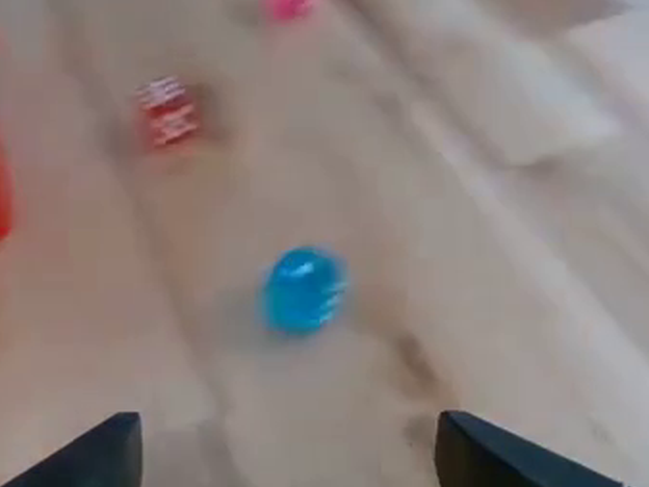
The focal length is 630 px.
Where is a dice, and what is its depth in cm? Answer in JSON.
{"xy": [303, 287], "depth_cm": 14.1}
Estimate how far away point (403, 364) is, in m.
0.144
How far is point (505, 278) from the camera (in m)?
0.156
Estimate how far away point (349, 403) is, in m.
0.140
